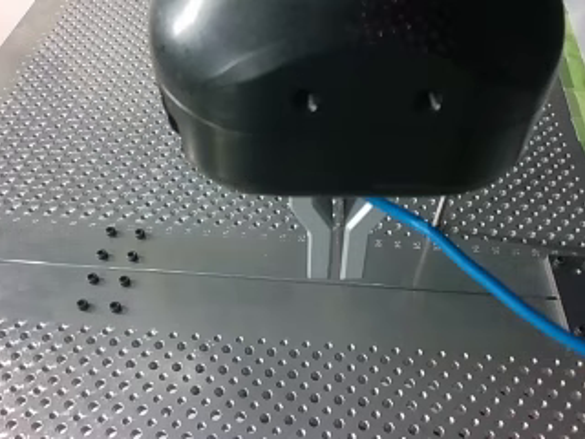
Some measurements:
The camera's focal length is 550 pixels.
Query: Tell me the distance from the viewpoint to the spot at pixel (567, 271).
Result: 54.9 centimeters
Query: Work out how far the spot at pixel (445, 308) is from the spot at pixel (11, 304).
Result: 40.4 centimeters
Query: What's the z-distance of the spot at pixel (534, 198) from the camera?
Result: 62.3 centimeters
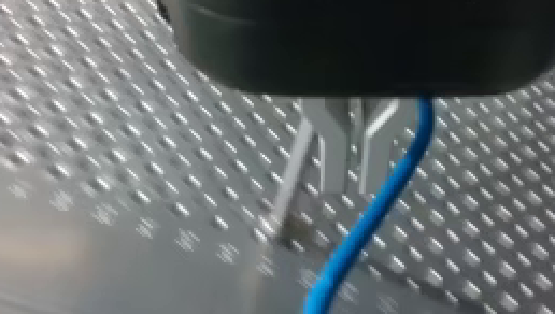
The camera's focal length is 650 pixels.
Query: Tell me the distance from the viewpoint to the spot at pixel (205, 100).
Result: 38.0 centimeters
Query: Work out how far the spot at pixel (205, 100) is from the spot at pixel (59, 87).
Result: 7.9 centimeters
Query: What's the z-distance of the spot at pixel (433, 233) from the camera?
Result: 34.9 centimeters
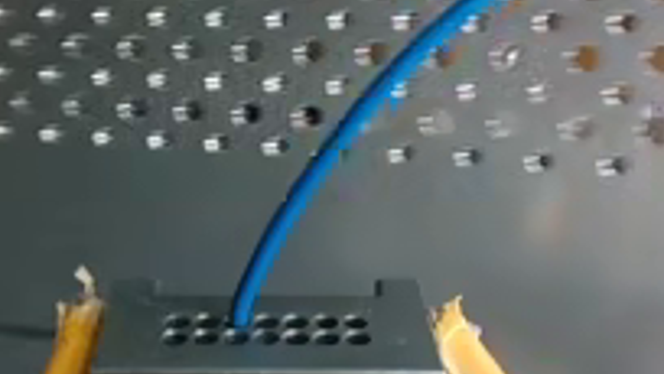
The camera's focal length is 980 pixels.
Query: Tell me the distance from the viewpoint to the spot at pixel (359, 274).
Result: 30.7 centimeters
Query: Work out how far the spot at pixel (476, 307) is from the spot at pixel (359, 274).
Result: 3.7 centimeters
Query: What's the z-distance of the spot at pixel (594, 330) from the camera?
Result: 29.3 centimeters
